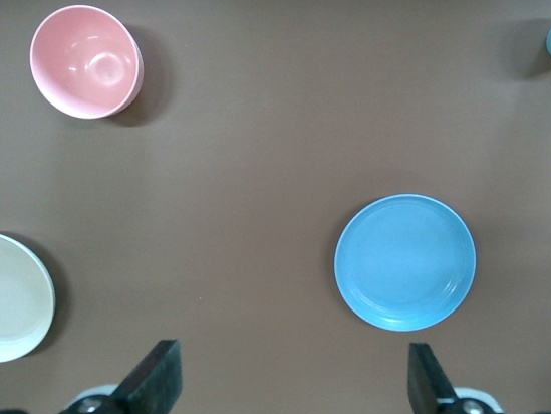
Is the blue plate near <404, 256>'s width under 30 centimeters? (Y/N)
Y
depth of the pink bowl near <85, 60>
Roughly 52.2 centimeters
